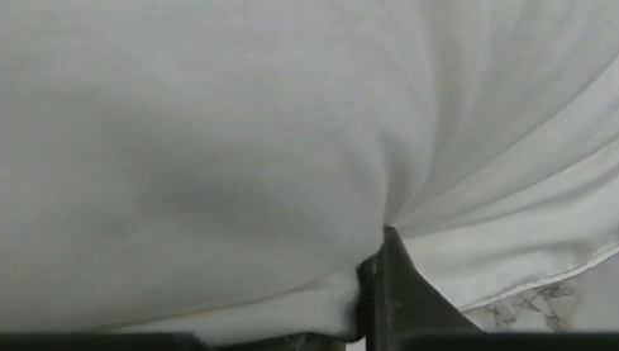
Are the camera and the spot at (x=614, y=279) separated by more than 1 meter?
no
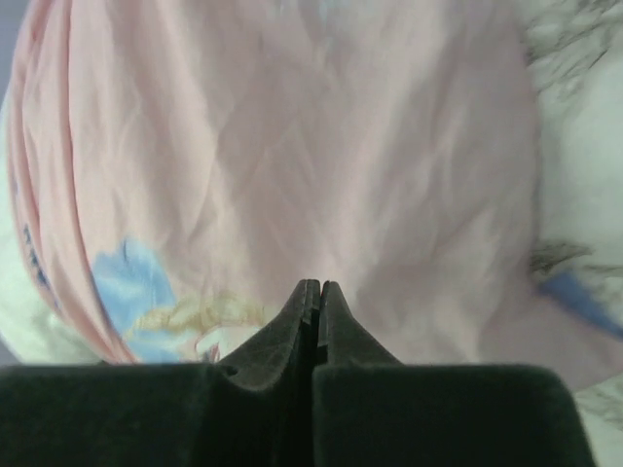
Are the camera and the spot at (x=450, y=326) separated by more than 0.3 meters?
no
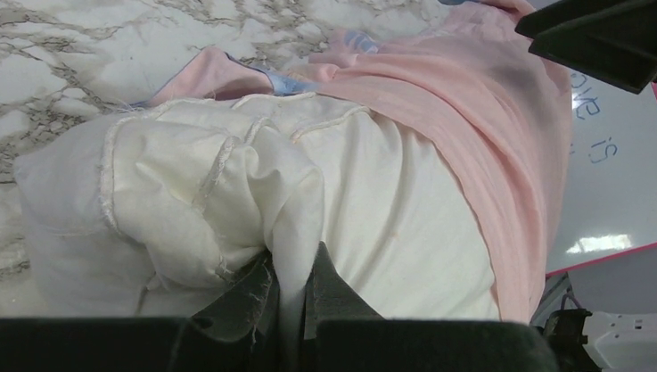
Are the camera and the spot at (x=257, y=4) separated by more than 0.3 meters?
yes
